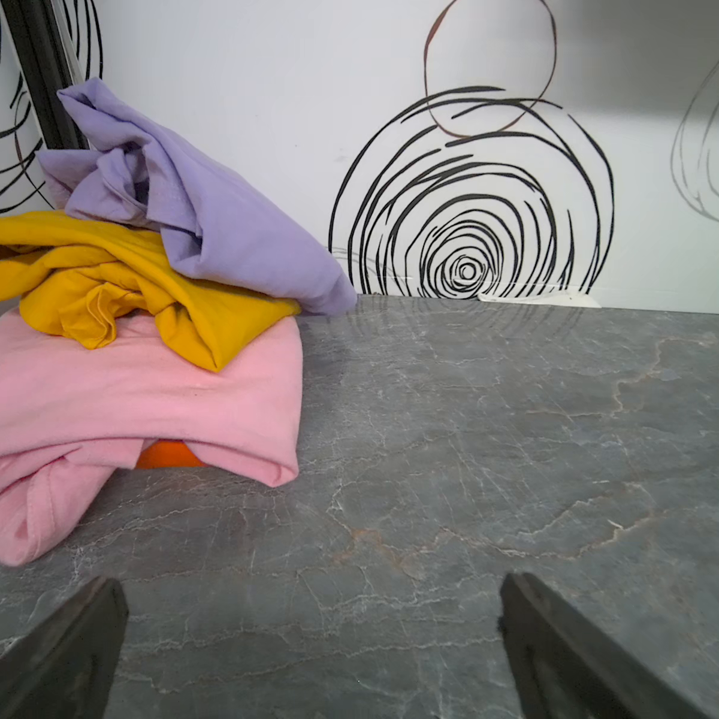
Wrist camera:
> how to center the jaws on the fabric at pixel (84,271)? left or right, up or down, how much
135 mm to the left and 26 mm up in the gripper's own frame.
> What lateral offset separates the orange cloth at pixel (164,458) from the gripper's fingertips?
Probably 92 mm to the left.
> How far must the end effector move forward until its tips are level with the fabric at pixel (84,271)?
About 175 mm along the axis.
> If I'm looking through this camera, how far away is the orange cloth at pixel (164,458)?
About 253 mm.
